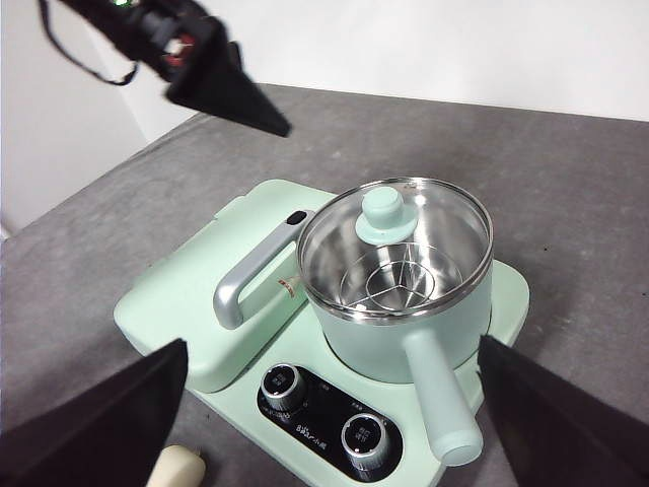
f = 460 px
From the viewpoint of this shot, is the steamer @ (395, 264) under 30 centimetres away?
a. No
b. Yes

a.

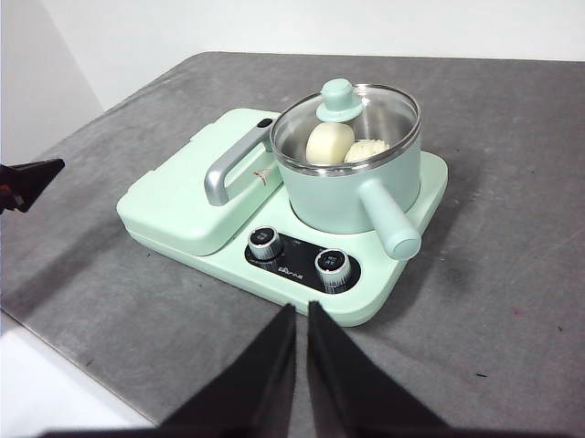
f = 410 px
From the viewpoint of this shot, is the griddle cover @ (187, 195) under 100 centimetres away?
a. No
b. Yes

b.

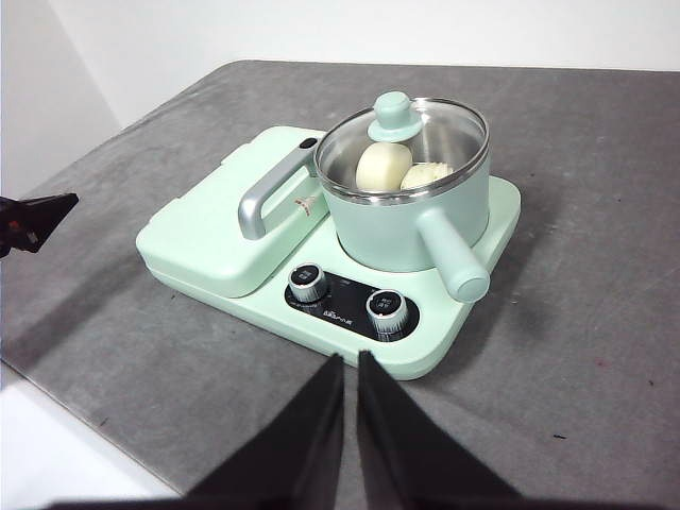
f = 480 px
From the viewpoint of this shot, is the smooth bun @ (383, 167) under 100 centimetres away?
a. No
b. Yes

b.

